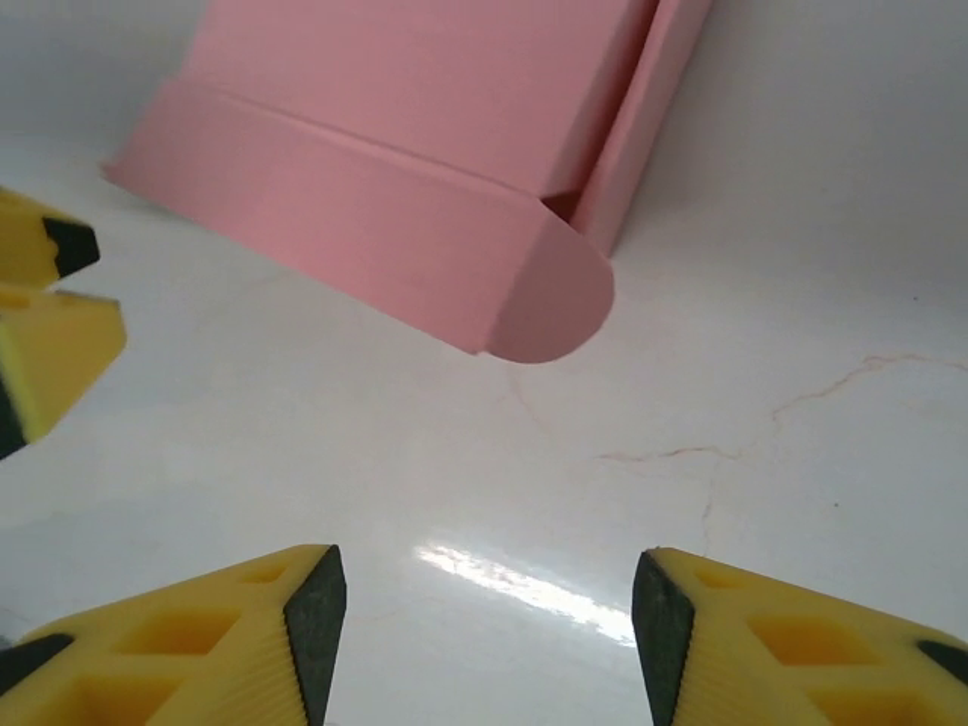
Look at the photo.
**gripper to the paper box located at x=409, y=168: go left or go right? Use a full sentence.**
The side of the gripper that the paper box located at x=409, y=168 is on is the left.

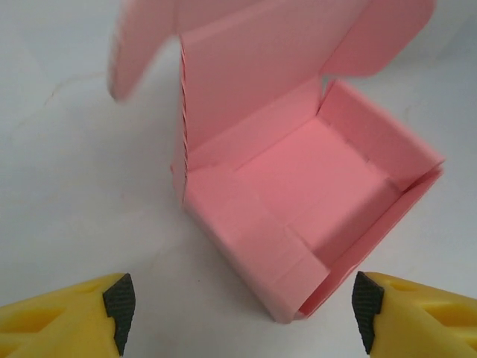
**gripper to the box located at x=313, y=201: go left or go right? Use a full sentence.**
The side of the gripper that the box located at x=313, y=201 is on is the right.

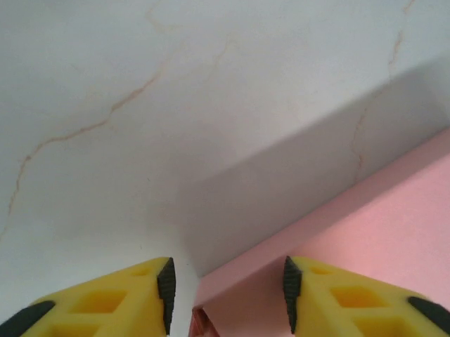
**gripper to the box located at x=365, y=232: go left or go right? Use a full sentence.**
The side of the gripper that the box located at x=365, y=232 is on is the right.

